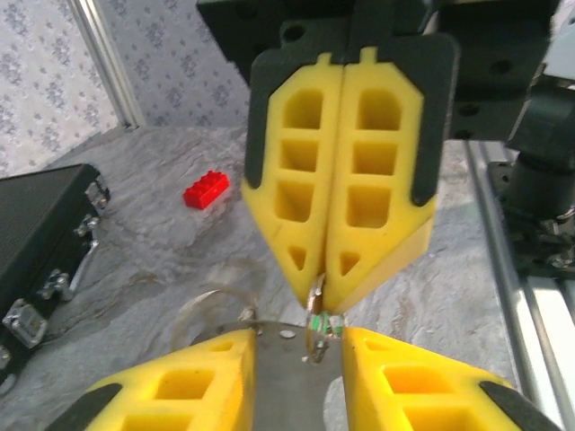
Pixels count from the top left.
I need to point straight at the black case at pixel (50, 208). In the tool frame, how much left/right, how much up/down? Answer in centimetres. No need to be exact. It's 27 cm left and 9 cm down in the gripper's frame.
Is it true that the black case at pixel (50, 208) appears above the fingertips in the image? Yes.
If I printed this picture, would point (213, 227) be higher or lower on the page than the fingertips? Point (213, 227) is higher in the picture.
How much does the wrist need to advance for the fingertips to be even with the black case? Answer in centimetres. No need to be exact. About 28 cm, forward only.
